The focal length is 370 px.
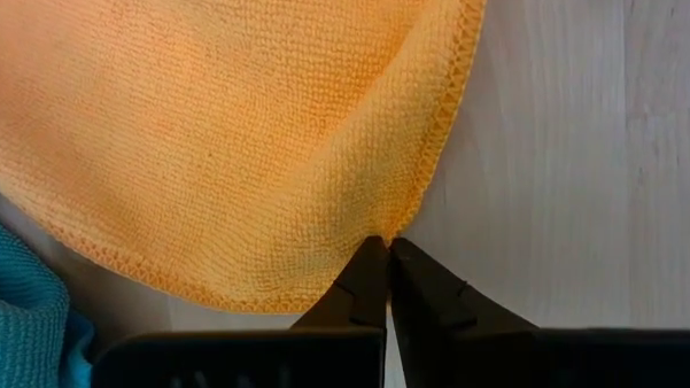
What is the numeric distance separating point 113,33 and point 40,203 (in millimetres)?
58

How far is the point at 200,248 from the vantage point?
116 millimetres

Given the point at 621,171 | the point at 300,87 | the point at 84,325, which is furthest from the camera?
the point at 84,325

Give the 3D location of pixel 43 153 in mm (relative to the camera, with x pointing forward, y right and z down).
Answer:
(121, -98, -13)

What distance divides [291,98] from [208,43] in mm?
31

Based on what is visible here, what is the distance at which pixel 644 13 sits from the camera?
3.31 inches

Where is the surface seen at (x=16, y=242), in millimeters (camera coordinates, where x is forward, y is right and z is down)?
(134, -118, 18)

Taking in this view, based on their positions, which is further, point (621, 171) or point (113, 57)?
point (113, 57)

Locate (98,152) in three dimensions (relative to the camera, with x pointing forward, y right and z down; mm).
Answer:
(122, -81, -14)

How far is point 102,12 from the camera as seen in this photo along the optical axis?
0.117m

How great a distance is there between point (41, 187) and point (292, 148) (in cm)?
8.1

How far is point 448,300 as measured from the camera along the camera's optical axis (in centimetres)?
6.7

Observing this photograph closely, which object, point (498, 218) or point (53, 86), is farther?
point (53, 86)

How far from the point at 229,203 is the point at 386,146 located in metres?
0.052

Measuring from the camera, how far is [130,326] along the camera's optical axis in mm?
130

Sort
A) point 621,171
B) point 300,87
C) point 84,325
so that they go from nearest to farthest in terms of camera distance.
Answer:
point 621,171, point 300,87, point 84,325

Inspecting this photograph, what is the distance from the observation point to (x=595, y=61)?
3.42 inches

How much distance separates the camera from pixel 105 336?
0.133 meters

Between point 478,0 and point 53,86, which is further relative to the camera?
point 53,86

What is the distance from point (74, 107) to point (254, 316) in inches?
3.58

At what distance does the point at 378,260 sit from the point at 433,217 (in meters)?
0.021

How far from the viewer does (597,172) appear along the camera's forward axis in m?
0.088

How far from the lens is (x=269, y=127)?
11.1cm
